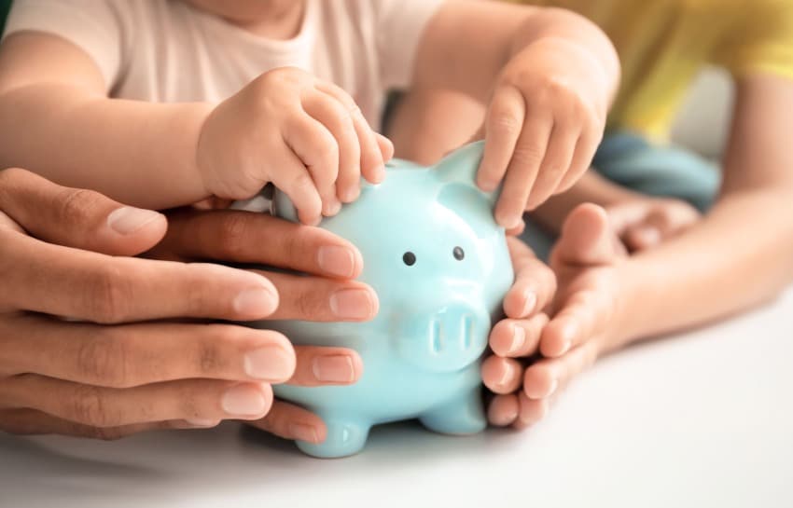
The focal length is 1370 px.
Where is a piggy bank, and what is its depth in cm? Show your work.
Pixel: (416, 305)
Endpoints: (357, 450), (455, 151)
Size in pixels = √((455 - 357)² + (450 - 151)²) = 315 px
Real size ≈ 11.0 cm
Distance from the camera = focal length × real size / size in pixels = 1370 × 11.0 / 315 = 47.8 cm
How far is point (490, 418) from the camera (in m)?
0.517
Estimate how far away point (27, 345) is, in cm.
45.7
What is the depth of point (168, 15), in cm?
60.9
